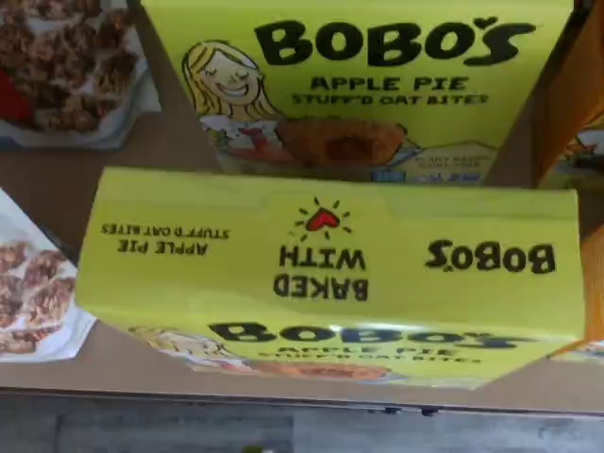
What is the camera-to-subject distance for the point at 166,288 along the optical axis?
17.6 cm

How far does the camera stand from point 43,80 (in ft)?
0.988

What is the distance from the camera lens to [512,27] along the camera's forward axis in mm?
209

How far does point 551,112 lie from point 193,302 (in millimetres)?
235

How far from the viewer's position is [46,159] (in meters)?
0.364

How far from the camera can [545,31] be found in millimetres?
210

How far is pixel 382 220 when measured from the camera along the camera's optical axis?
0.177m

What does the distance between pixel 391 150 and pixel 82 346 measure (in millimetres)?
207

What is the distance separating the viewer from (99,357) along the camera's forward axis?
326 mm

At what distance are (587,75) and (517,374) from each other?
6.12 inches

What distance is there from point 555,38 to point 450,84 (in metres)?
0.044

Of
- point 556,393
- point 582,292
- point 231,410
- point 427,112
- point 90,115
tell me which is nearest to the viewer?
point 582,292

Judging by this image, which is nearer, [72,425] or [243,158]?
[243,158]

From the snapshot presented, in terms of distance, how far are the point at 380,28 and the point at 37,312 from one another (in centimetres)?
20.4

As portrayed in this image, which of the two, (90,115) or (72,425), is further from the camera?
(72,425)

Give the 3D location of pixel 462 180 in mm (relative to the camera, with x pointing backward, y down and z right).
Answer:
(-328, -32, 88)

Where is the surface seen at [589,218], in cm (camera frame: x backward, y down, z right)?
(-33.0, -1.1, 16.1)

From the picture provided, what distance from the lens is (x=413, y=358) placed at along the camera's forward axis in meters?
0.223

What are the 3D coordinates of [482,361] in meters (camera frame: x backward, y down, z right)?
(-0.221, 0.048, 0.067)

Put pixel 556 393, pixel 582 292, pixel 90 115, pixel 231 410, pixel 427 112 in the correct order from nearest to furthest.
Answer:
pixel 582 292 → pixel 427 112 → pixel 556 393 → pixel 90 115 → pixel 231 410

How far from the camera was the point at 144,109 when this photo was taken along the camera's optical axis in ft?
1.203

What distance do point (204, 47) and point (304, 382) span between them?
182mm

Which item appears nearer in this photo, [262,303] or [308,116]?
[262,303]
